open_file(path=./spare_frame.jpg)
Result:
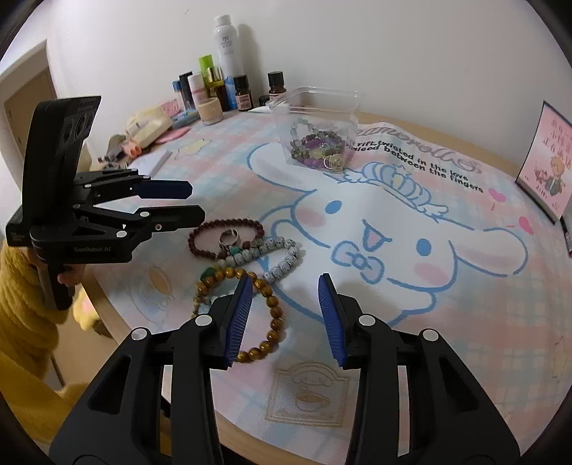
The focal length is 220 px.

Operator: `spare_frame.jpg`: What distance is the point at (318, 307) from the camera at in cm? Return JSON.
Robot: {"answer_cm": 13.4}
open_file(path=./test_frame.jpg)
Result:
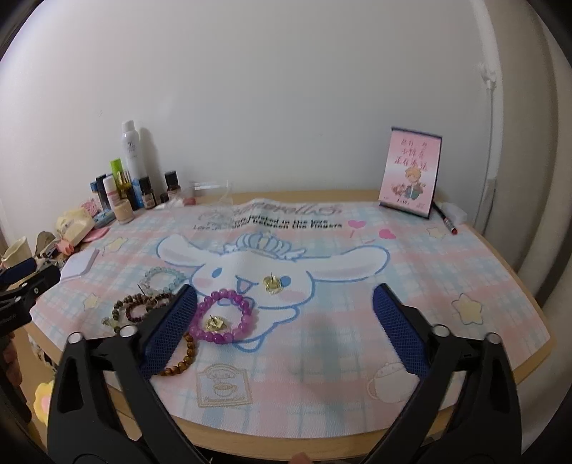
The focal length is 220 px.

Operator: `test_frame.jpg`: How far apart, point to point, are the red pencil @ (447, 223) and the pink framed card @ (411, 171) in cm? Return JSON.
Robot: {"answer_cm": 11.8}
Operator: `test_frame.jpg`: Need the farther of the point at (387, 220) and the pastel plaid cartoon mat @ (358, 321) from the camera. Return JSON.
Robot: {"answer": "point at (387, 220)"}
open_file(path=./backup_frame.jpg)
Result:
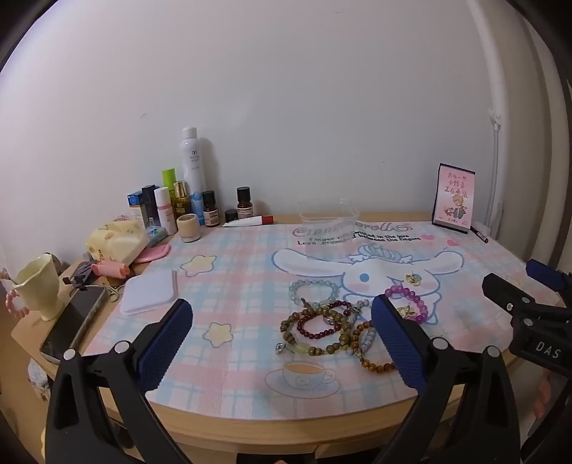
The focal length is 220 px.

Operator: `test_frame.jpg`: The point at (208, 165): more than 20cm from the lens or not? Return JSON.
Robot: {"answer": true}
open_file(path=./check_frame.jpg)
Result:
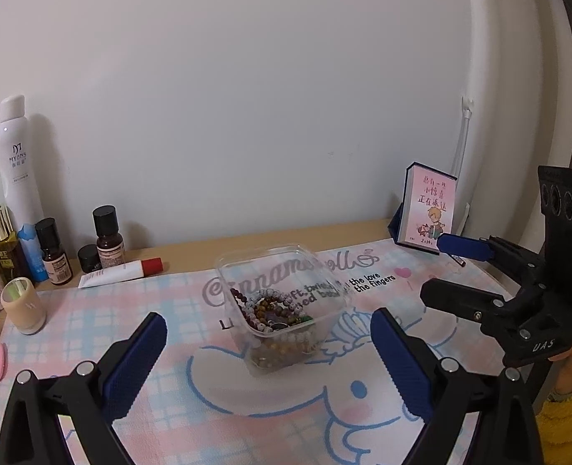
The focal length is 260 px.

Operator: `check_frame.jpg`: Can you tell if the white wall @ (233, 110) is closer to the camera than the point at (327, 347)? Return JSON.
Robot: {"answer": false}
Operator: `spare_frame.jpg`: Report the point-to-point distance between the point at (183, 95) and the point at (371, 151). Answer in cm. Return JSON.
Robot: {"answer_cm": 47.4}
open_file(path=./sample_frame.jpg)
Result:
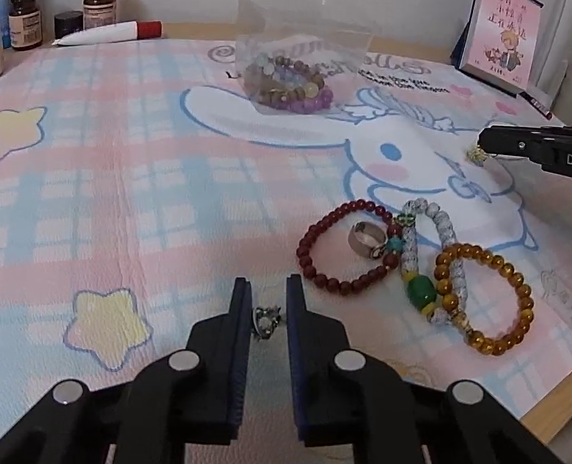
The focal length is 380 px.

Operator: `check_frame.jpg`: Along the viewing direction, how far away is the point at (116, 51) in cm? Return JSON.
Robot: {"answer_cm": 20.2}
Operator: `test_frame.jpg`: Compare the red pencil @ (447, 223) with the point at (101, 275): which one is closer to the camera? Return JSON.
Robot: {"answer": "point at (101, 275)"}
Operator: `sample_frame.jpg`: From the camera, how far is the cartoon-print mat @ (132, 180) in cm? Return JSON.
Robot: {"answer_cm": 18.2}
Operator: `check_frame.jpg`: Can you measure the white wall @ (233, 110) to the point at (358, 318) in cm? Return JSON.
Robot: {"answer_cm": 31.5}
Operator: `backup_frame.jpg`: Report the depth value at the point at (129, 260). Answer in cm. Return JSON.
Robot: {"answer_cm": 33.2}
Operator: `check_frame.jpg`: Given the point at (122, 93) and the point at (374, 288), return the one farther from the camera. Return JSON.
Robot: {"answer": "point at (374, 288)"}
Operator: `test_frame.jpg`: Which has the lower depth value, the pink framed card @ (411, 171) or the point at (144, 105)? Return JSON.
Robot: {"answer": "pink framed card @ (411, 171)"}
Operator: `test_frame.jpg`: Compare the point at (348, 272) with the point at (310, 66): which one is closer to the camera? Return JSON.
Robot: {"answer": "point at (348, 272)"}
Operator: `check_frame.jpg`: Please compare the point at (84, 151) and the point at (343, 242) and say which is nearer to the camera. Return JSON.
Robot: {"answer": "point at (84, 151)"}
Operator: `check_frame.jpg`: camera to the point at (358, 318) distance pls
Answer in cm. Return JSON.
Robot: {"answer_cm": 27.3}
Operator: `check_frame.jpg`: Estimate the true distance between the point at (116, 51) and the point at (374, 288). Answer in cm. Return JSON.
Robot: {"answer_cm": 46.5}
